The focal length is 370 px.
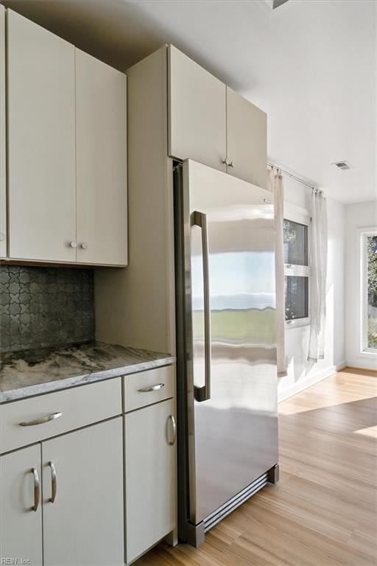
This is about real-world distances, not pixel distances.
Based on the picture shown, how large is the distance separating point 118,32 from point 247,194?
3.52 feet

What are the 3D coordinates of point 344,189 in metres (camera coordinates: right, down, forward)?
(2.10, -1.27, 4.99)

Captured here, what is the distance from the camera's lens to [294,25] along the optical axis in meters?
1.85

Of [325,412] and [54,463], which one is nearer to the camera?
[54,463]

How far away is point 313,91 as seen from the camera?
2480 millimetres

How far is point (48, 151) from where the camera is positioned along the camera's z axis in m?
1.65

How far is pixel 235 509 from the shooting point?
2107mm

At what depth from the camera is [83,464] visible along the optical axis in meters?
1.42

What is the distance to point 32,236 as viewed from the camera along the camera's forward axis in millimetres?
1598

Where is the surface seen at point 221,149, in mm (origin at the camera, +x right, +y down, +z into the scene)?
(188, -762, 2121)

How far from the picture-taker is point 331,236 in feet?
17.7

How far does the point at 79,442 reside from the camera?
1.41 metres

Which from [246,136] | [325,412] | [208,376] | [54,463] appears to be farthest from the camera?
[325,412]

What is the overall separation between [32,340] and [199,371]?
35.7 inches

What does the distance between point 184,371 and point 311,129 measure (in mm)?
2384

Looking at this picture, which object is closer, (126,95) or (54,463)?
(54,463)

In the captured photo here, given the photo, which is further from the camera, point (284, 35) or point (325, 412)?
point (325, 412)

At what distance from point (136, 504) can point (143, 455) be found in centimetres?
20

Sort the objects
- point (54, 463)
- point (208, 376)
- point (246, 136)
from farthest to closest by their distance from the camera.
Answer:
point (246, 136), point (208, 376), point (54, 463)

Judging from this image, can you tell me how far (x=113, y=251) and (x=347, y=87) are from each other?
1.89 metres

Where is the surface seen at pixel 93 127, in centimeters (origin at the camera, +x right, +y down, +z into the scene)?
(-47, -77, 184)

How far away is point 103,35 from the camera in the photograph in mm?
1930

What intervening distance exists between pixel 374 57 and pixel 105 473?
2559mm
